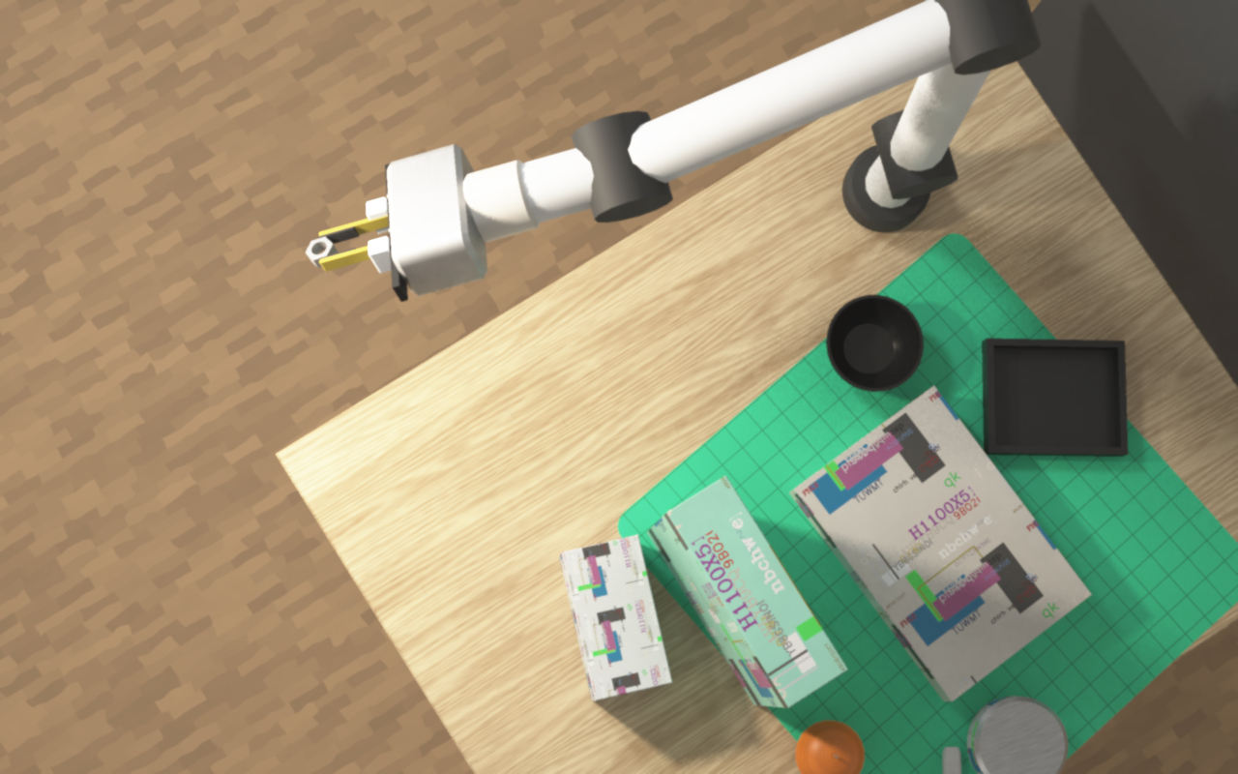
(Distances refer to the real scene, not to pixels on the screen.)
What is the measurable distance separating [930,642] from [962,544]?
0.306 ft

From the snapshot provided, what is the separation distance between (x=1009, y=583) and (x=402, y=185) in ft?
2.24

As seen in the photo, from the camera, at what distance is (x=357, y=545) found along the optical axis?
5.981 feet

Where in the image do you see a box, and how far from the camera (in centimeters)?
(746,597), 161.7 centimeters

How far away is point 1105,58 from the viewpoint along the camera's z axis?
2062 millimetres

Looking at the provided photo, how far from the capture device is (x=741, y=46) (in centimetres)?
268.3

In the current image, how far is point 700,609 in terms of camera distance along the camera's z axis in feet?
5.86

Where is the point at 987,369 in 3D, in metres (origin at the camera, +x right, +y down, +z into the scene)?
(0.339, -0.016, 1.862)

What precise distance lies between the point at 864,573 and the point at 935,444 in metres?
0.13

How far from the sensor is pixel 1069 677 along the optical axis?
6.050 feet

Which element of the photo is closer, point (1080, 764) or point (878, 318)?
point (878, 318)

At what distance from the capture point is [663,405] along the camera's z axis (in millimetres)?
1858

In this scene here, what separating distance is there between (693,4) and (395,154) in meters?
0.44

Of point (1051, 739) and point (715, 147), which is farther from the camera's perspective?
point (1051, 739)

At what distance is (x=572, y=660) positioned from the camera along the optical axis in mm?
1820

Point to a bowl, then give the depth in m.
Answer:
(874, 342), 1.874 m

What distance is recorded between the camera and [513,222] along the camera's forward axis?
4.856 feet

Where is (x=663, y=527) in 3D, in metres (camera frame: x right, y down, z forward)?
(0.038, 0.118, 1.697)

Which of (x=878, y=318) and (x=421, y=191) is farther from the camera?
(x=878, y=318)
